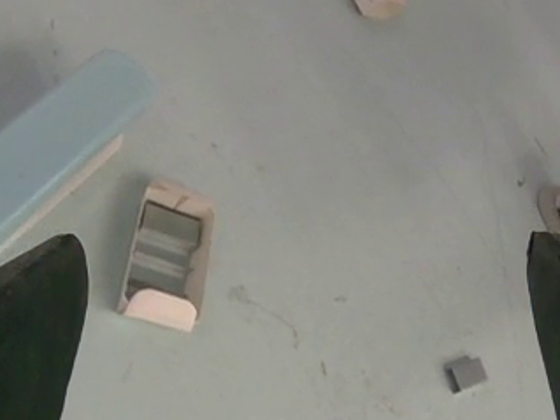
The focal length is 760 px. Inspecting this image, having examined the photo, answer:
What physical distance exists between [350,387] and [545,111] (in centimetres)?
29.5

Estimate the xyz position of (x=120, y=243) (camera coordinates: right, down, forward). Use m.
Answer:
(-0.067, 0.014, 0.324)

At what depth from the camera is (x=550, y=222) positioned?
48.7 centimetres

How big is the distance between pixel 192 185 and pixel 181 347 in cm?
7.7

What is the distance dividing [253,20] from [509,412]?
0.26 metres

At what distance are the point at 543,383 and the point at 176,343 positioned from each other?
0.22 m

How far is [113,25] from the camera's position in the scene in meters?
0.37

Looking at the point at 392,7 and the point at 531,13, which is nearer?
the point at 392,7

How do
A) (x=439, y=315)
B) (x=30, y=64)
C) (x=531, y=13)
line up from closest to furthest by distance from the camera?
(x=30, y=64) < (x=439, y=315) < (x=531, y=13)

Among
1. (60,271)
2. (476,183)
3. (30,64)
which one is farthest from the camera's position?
(476,183)

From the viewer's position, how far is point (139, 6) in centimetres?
38.4

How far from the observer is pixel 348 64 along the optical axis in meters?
0.45

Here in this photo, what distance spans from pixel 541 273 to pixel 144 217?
21.7 cm

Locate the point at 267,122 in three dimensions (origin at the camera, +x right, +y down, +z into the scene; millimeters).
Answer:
(-6, -47, 397)

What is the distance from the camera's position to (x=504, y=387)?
0.41 m

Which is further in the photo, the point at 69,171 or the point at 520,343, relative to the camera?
the point at 520,343

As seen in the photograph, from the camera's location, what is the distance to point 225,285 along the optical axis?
0.34 m

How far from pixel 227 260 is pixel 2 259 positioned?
99 millimetres

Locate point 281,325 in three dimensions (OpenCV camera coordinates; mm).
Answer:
(1, 52, 349)

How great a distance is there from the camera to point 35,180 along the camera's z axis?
0.27m

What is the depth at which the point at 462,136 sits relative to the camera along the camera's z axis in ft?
1.57

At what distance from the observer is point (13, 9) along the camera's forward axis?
0.34 m

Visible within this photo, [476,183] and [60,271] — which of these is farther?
[476,183]
